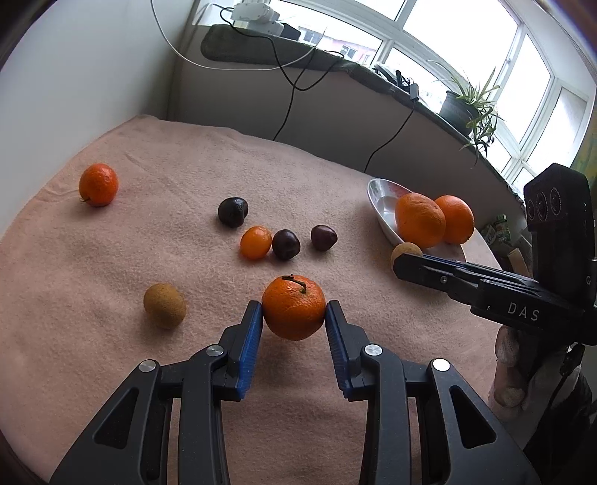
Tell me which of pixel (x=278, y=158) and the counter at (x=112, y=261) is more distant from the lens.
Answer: Pixel (x=278, y=158) sits farther back.
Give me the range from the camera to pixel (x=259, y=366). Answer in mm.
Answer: About 120 mm.
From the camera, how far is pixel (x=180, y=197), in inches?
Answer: Estimated at 7.6 in.
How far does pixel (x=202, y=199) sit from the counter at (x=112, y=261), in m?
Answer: They're about 0.102 m apart.
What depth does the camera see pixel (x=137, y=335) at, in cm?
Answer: Estimated at 10.3 cm.
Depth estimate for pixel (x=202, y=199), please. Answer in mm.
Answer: It's roughly 200 mm from the lens.
